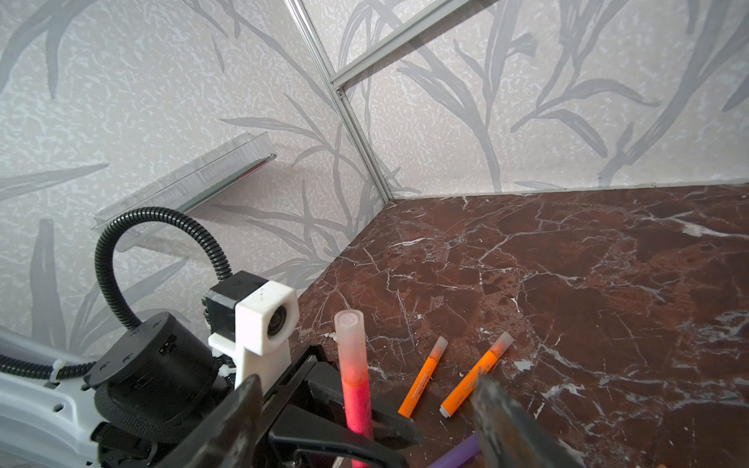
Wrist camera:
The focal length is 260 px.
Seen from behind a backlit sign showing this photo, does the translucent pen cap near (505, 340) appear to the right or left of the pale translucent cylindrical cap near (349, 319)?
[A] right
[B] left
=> B
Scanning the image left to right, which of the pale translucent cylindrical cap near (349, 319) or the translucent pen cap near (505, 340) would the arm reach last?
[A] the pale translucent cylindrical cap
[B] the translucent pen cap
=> B
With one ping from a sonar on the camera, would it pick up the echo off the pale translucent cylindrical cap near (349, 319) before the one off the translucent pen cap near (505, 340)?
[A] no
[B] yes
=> B
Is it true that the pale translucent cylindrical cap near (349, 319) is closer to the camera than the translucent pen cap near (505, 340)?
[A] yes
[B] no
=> A
